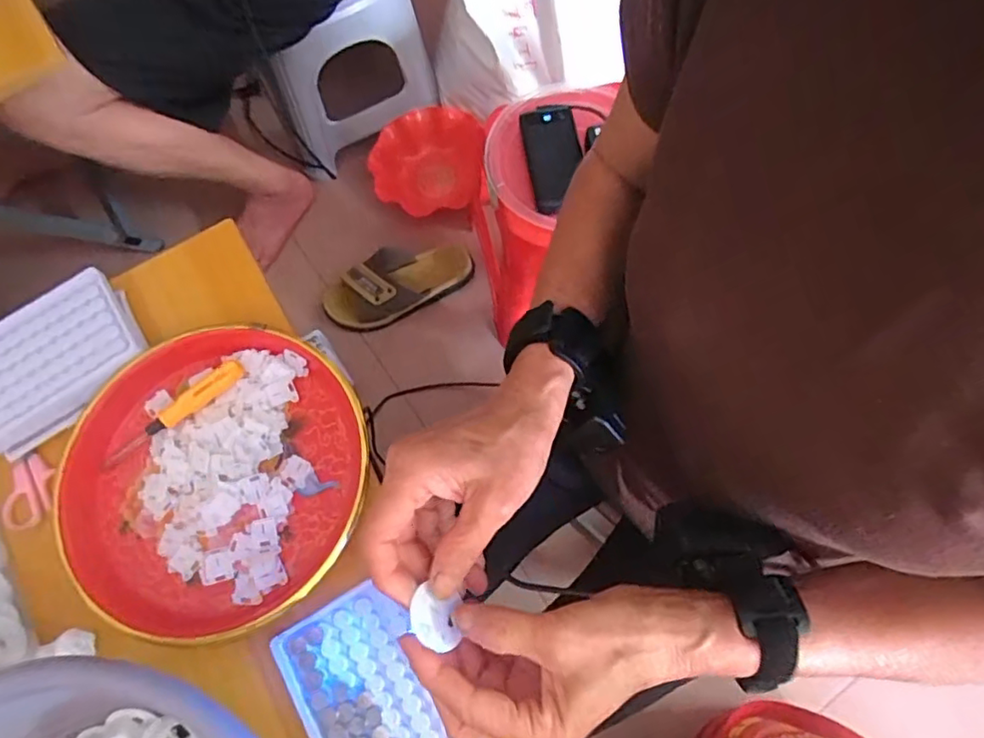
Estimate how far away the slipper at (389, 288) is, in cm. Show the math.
Opposite edges: (329, 319), (467, 249)
Physical span parallel to the image plane: about 27.4 cm
Apparent span = sqrt((467 - 329)^2 + (319 - 249)^2) = 155 px
Focal length: about 580 px
Distance = focal length * physical span / apparent span = 580 * 27.4 / 155 = 102.5 cm
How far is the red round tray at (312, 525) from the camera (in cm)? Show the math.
Opposite edges: (210, 328), (210, 640)
Physical span parallel to the image plane: about 22.8 cm
Apparent span = 640 - 328 = 312 px
Distance = focal length * physical span / apparent span = 580 * 22.8 / 312 = 42.4 cm
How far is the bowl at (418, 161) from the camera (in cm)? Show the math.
Opposite edges: (367, 161), (482, 161)
Physical span parallel to the image plane: about 22.8 cm
Apparent span = 482 - 367 = 115 px
Distance = focal length * physical span / apparent span = 580 * 22.8 / 115 = 115.0 cm
